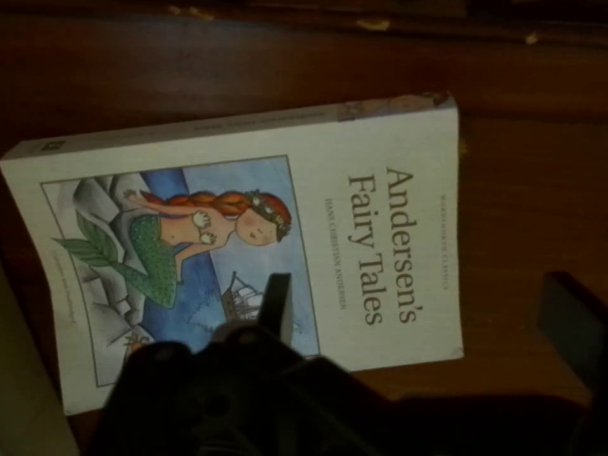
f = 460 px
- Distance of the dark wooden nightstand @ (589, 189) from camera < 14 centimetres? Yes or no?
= no
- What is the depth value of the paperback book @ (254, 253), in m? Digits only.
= 0.22
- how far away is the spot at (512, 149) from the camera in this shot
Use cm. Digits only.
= 22
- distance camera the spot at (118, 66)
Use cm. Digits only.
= 21
